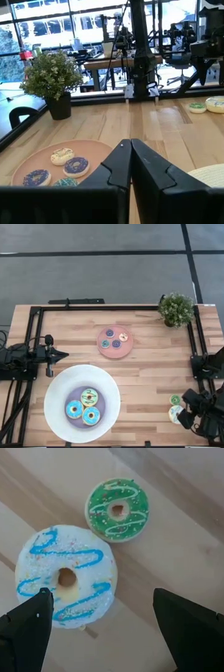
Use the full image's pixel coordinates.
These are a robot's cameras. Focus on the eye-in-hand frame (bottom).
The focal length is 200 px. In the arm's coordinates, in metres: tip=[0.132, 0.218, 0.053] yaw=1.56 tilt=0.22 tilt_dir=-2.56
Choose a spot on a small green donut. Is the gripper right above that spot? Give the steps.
Small green donut: pixel (117, 509)
Where the gripper would land: (105, 580)
Error right in the picture ≈ 0.007 m
Error up in the picture ≈ 0.049 m
Picture right, in the arm's axes = (cos(yaw), sin(yaw)) = (cos(1.56), sin(1.56)) = (0.011, 1.000)
Picture up, in the arm's axes = (-sin(yaw), cos(yaw)) = (-1.000, 0.011)
Move = error right × picture right + error up × picture up = 0.007 × (0.011, 1.000) + 0.049 × (-1.000, 0.011) = (-0.049, 0.008) m
New position = tip + move = (0.132, 0.218) + (-0.049, 0.008) = (0.083, 0.226) m
Length of the move = √((-0.049)² + 0.008²) = 0.050 m
Lined up (within 0.02 m)? 0.050 ≥ 0.02, so no
